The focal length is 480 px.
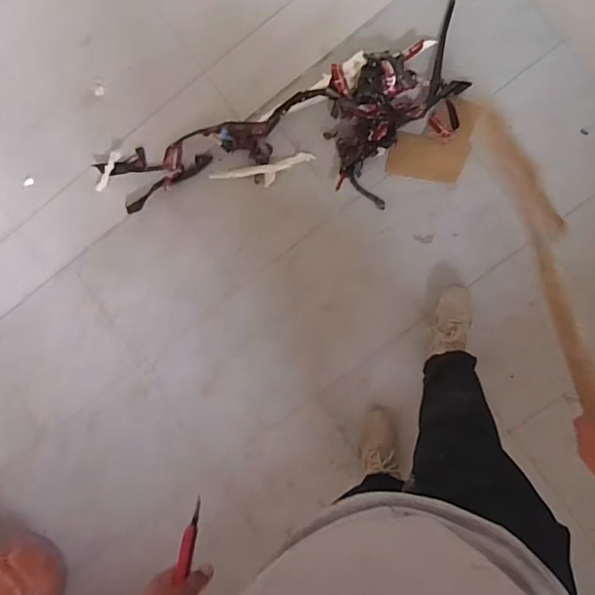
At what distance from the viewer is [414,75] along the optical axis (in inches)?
51.84

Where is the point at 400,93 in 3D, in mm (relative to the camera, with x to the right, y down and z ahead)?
(304, -597, 1348)

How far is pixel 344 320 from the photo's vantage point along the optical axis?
150.2 centimetres

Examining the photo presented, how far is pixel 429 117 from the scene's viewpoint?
1.343 metres

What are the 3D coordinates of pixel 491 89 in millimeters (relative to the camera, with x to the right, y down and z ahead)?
(573, -613, 1333)

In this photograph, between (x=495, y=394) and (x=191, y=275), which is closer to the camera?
(x=495, y=394)

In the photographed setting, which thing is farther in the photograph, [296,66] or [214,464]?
[214,464]

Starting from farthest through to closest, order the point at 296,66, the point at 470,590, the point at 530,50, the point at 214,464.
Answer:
the point at 214,464 > the point at 296,66 > the point at 530,50 > the point at 470,590

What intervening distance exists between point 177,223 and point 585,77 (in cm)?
126.2

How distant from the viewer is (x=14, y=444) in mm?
1698

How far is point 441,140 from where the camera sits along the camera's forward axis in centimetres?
134.1

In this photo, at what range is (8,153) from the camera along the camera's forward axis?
167.3cm

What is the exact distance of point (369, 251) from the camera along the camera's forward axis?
144.8 centimetres

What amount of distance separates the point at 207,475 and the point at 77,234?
89.1 centimetres

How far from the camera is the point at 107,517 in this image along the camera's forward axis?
66.19 inches

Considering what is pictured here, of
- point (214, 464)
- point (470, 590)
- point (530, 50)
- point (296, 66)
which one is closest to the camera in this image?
point (470, 590)

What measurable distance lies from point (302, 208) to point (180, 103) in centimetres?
51.6

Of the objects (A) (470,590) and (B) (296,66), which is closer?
(A) (470,590)

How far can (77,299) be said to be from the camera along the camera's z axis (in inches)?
64.96

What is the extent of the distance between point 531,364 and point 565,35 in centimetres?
90.2

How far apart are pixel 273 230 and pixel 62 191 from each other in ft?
2.332

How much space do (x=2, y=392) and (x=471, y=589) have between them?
1.687 m

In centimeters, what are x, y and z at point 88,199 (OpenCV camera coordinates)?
(-67.0, -32.4, 161.1)
